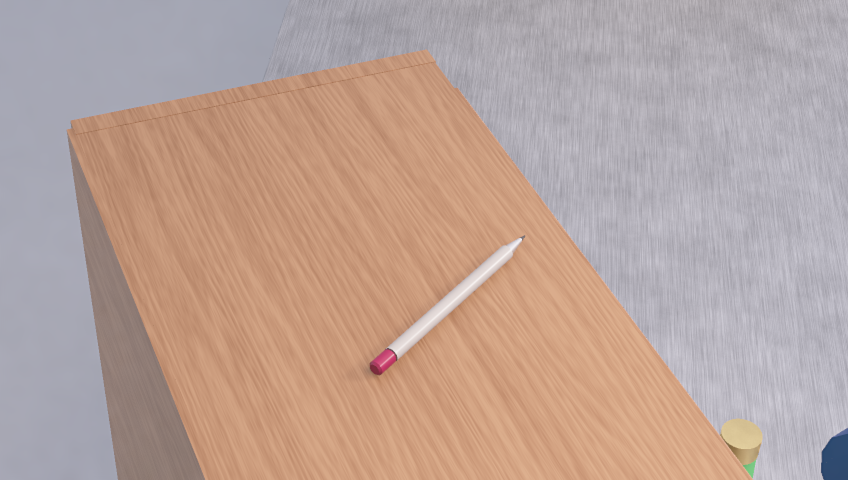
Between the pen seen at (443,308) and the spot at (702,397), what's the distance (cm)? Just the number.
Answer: 82
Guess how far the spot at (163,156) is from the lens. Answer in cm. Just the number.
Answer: 76
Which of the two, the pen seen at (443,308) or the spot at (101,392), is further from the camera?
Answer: spot at (101,392)
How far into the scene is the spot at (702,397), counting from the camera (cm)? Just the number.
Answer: 144
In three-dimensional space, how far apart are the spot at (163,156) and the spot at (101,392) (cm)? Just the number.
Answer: 187
